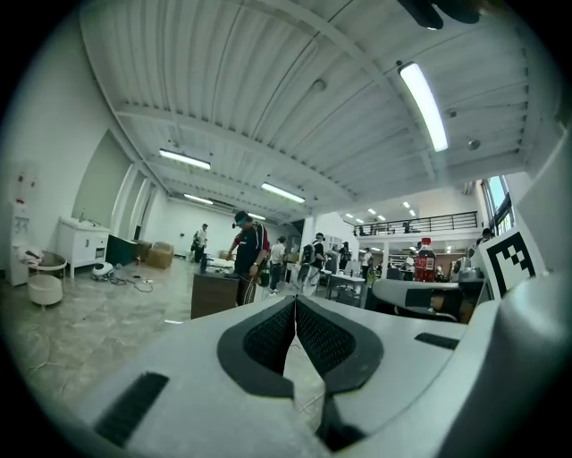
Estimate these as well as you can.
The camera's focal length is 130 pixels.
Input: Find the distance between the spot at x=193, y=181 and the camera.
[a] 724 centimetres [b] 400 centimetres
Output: [b] 400 centimetres
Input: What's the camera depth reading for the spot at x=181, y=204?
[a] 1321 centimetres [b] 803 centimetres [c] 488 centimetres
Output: [c] 488 centimetres
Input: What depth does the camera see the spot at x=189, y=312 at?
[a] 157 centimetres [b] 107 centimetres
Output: [a] 157 centimetres
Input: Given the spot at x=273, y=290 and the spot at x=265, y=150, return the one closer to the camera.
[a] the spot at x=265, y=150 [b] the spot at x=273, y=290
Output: [a] the spot at x=265, y=150
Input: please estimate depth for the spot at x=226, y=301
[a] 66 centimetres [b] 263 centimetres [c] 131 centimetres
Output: [c] 131 centimetres
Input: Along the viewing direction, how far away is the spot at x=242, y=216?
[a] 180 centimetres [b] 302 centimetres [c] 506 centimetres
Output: [a] 180 centimetres
